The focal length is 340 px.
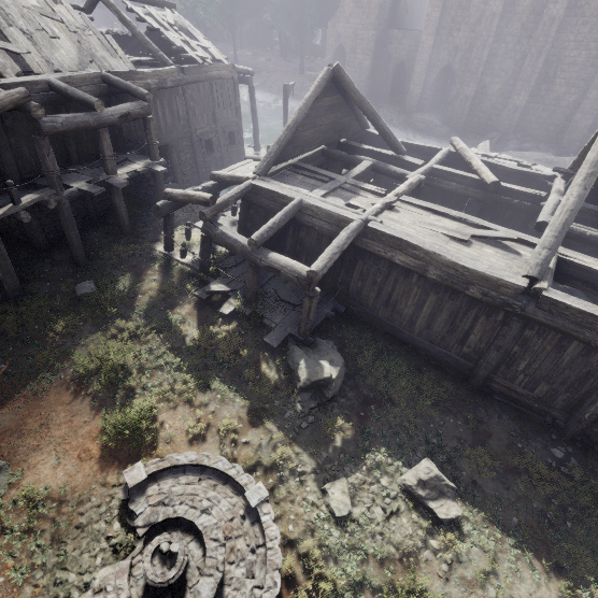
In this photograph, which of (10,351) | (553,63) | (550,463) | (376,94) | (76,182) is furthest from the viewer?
(376,94)

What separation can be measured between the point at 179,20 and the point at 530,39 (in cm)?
2679

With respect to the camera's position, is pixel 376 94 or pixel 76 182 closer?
pixel 76 182

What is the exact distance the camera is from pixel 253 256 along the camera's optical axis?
10478 mm

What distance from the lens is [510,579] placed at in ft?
24.1

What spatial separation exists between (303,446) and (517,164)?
1433 cm

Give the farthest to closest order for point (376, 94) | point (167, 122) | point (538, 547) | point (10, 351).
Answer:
point (376, 94)
point (167, 122)
point (10, 351)
point (538, 547)

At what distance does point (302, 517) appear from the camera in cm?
772

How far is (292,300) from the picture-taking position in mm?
11962

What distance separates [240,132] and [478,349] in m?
20.4

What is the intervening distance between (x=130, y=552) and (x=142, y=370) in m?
4.43

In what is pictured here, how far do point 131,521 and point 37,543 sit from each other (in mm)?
1789

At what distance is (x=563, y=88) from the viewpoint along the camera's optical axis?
2755 centimetres

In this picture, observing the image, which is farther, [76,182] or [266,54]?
[266,54]

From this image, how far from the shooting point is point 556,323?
8.51m

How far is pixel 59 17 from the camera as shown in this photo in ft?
46.2

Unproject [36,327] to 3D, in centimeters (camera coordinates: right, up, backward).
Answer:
(-839, -89, -1065)

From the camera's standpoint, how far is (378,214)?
11034 millimetres

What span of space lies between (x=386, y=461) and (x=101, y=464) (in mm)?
6860

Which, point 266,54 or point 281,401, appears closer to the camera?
point 281,401

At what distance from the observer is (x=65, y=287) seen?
39.4ft

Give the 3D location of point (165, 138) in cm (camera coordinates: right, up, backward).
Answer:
(-703, 843, -1742)

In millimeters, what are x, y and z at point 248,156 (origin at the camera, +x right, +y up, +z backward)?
(-2260, 6384, -15055)
